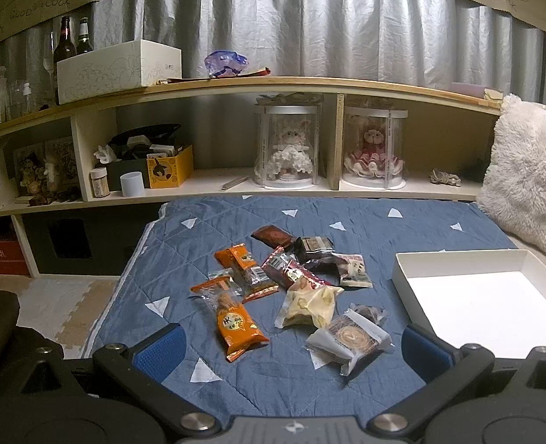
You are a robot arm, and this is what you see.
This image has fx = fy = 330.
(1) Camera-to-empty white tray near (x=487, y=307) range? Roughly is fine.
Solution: 45 cm
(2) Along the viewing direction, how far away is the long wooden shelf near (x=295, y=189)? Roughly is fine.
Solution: 84 cm
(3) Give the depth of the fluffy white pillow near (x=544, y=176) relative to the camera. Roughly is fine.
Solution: 58 cm
